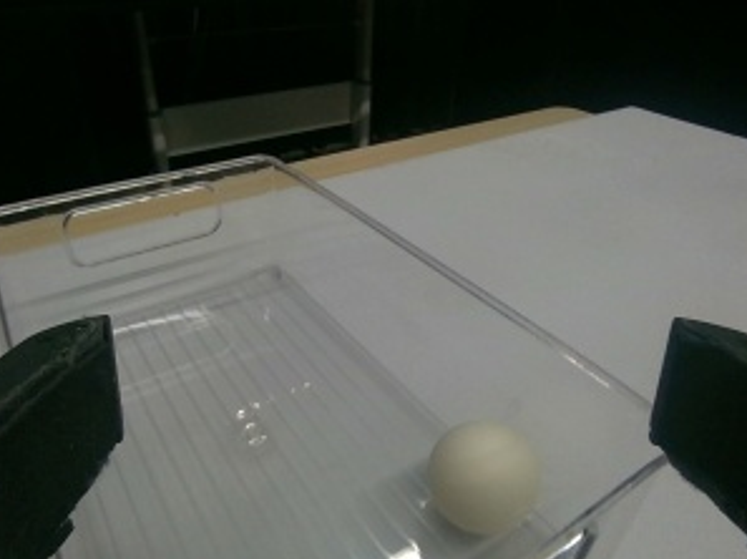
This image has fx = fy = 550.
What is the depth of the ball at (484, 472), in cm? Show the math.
Real size ≈ 4.0 cm
Edges: (484, 421), (484, 535)
Apparent size = 535 - 421 = 114 px
Distance = focal length * real size / apparent size = 550 * 4.0 / 114 = 19.3 cm
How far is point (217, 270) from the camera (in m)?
0.37
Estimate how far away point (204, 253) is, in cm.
38.2
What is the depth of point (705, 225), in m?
0.43
